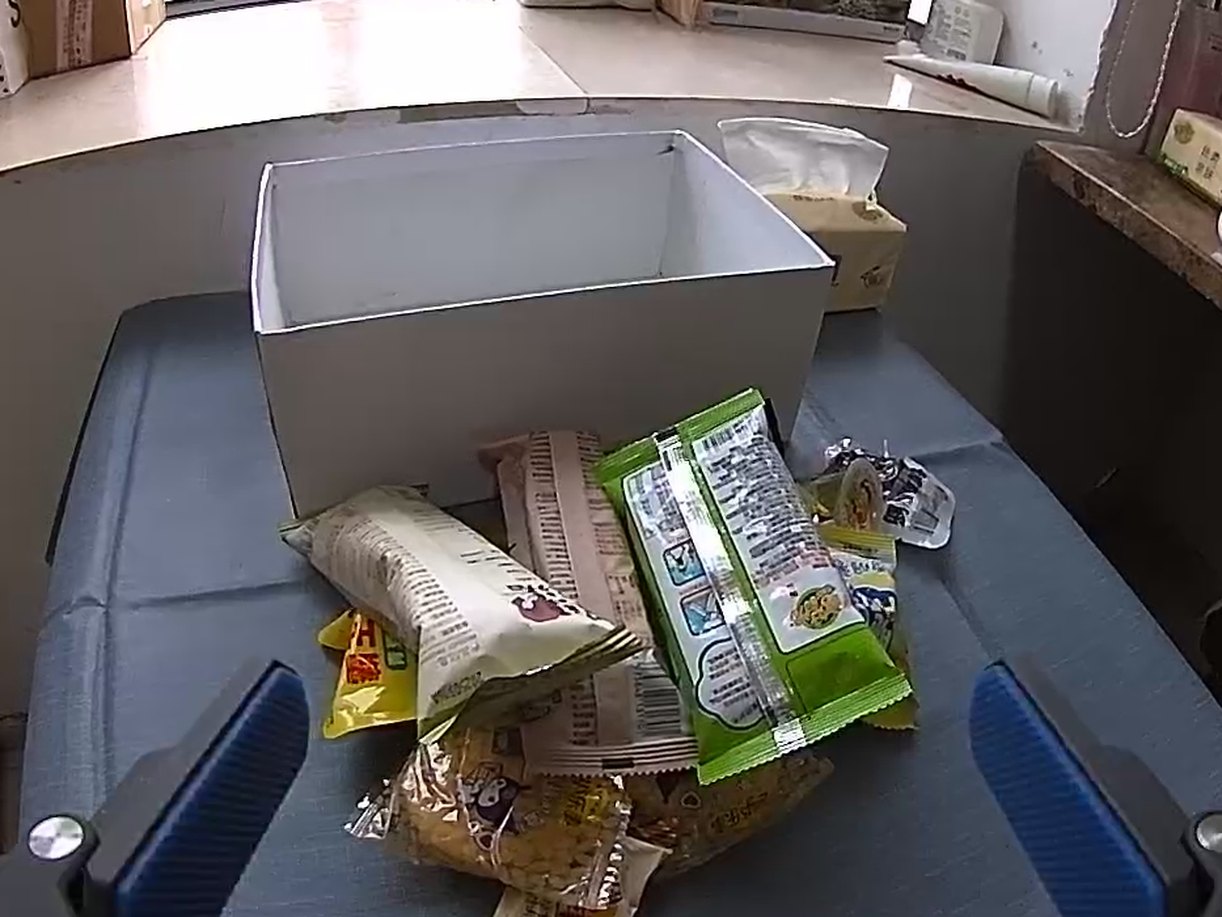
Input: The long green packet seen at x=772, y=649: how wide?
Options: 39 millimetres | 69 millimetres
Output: 69 millimetres
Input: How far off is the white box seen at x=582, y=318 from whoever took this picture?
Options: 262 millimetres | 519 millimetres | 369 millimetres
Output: 369 millimetres
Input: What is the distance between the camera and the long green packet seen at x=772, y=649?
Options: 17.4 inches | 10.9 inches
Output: 10.9 inches
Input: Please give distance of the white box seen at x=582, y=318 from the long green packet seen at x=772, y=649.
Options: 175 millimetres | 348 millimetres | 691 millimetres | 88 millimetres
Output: 175 millimetres
